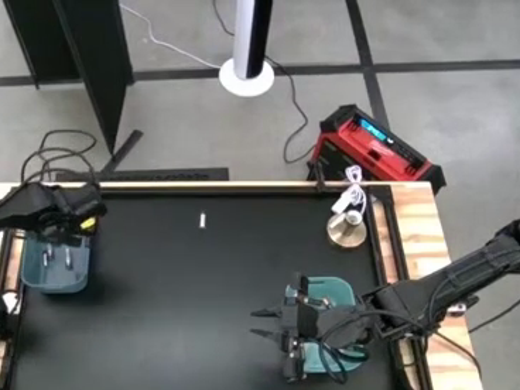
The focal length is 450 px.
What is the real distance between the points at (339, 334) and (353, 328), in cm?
2.2
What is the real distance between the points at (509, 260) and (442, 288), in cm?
10.0
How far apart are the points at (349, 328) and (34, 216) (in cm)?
52.6
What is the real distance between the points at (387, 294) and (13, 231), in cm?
70.4
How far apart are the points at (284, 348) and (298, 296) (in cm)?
9.6
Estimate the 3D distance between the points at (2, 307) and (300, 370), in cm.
59.9
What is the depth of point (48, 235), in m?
0.810
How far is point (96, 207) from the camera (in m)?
0.835
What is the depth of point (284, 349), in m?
0.775
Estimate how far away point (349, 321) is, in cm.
65.4
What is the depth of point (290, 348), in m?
0.776
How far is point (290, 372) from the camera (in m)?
0.744
